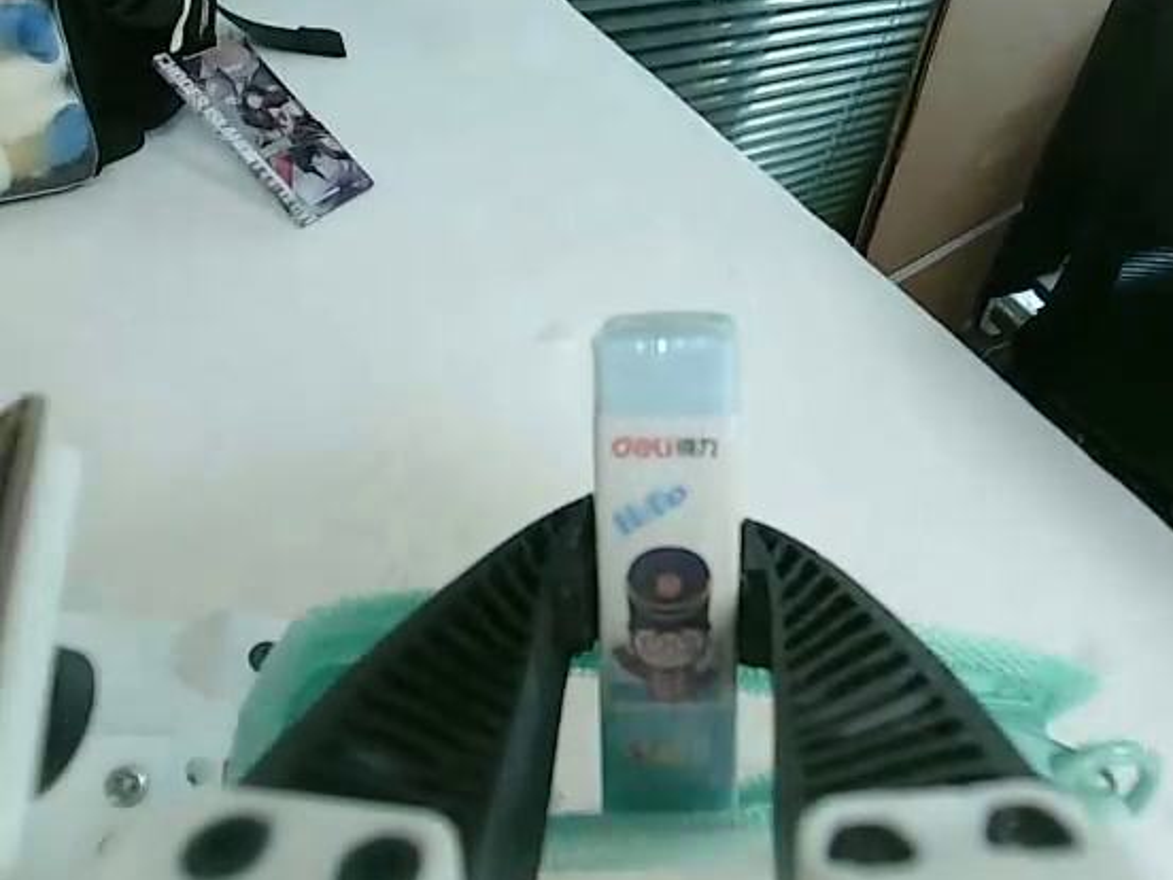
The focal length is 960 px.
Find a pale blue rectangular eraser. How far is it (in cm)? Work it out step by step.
Position in the image: (670, 385)
Endpoints: (596, 563), (736, 563)
Size in the image = 736 - 596 = 140 px
Real size ≈ 1.7 cm
Distance = focal length · real size / size in the image = 960 · 1.7 / 140 = 11.7 cm
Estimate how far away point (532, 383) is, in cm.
42.5
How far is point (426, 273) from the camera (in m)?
0.455
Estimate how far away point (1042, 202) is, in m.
1.423
